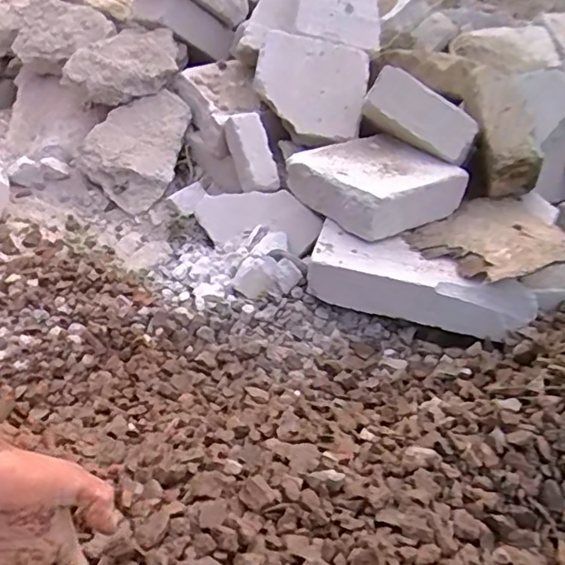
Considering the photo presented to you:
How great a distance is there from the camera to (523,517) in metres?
0.514

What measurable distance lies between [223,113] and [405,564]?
80.3 centimetres

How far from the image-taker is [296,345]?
85.3cm

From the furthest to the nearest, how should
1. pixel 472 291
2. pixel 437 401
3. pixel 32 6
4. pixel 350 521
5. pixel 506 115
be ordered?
pixel 32 6
pixel 506 115
pixel 472 291
pixel 437 401
pixel 350 521

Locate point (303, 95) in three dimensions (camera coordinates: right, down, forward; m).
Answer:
(0.038, -0.337, 1.036)

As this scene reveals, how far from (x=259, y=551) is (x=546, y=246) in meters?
0.602

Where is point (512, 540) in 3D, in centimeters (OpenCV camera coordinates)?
(19.9, 22.3, 49.7)

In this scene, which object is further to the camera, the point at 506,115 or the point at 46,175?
the point at 46,175

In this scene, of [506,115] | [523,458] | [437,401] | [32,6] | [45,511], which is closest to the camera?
[45,511]

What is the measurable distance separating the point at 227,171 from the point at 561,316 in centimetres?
60.3

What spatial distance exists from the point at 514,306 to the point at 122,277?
605 mm

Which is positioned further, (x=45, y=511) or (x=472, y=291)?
(x=472, y=291)

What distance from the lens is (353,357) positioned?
843mm

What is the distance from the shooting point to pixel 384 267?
2.757 ft

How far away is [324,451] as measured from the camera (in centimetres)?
56.7

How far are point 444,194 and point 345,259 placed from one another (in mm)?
205

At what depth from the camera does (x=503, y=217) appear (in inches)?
36.42

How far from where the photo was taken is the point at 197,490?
491 mm

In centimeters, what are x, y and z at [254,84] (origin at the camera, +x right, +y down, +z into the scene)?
(-4.9, -35.3, 102.2)

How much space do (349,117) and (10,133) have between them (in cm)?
68.5

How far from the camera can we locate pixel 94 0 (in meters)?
1.260

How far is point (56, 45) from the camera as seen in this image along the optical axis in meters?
1.142

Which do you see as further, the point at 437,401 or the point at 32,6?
the point at 32,6
